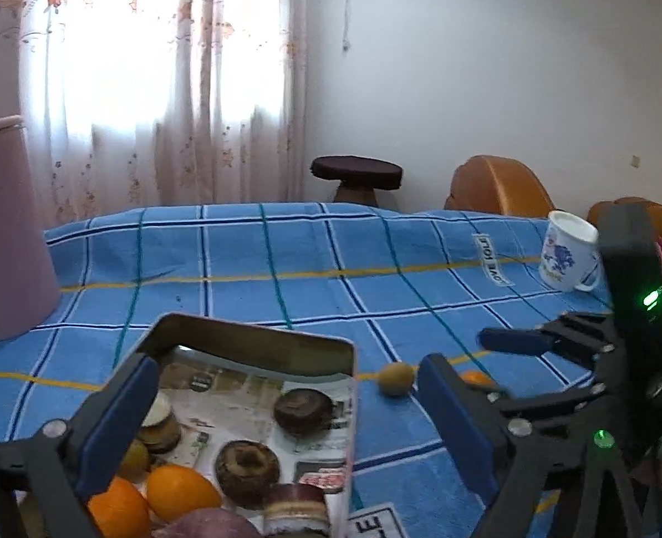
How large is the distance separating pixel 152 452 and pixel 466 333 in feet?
0.98

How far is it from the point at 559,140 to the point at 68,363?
2925 mm

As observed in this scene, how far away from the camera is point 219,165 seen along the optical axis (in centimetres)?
157.5

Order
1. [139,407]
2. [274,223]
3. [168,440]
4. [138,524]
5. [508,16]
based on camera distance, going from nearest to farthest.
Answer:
[139,407], [138,524], [168,440], [274,223], [508,16]

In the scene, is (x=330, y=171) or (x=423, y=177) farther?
(x=423, y=177)

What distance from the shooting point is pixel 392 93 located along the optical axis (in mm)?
2251

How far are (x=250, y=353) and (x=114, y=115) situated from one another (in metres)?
1.11

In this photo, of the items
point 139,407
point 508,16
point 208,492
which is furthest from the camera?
point 508,16

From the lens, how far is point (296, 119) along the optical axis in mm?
2249

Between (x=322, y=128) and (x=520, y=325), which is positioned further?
(x=322, y=128)

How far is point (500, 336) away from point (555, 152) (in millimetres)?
2665

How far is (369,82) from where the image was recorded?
88.65 inches

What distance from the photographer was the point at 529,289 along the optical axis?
0.43 metres

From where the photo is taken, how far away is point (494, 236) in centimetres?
47.6

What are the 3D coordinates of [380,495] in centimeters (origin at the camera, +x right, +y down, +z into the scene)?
(3.4, 13.5, 17.0)

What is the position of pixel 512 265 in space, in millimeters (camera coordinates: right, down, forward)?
(280, -4, 470)

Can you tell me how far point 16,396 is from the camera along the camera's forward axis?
16.3 centimetres

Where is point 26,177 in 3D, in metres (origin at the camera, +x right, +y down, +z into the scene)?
(-0.295, -0.091, 0.223)

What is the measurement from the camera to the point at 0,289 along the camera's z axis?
20.6 centimetres

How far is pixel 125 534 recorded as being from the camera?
0.10 metres

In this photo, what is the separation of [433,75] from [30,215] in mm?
2556

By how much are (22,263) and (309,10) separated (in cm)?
270.3

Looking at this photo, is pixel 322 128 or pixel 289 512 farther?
pixel 322 128
